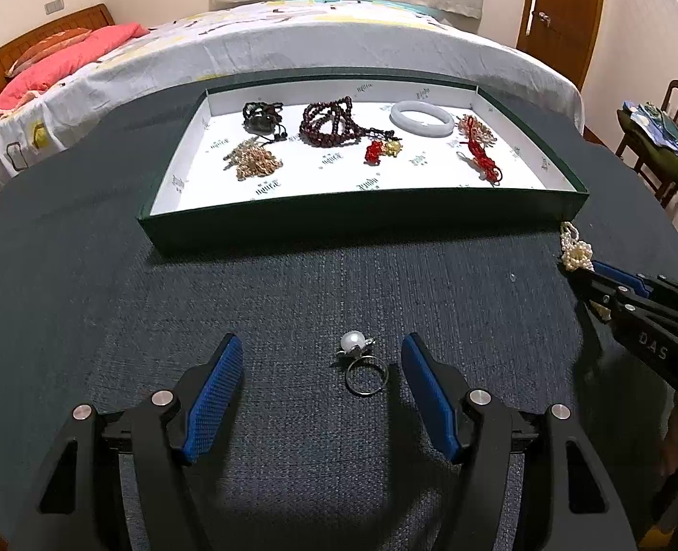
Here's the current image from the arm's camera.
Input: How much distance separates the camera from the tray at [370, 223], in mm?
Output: ~167 mm.
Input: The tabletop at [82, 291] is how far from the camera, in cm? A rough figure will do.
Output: ~14 cm.
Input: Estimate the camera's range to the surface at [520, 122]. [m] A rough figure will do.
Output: ~0.23 m.
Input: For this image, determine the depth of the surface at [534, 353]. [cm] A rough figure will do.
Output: ~13 cm.
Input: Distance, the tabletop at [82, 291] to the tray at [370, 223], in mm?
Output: ~195 mm.
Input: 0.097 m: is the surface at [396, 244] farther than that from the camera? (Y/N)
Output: Y.
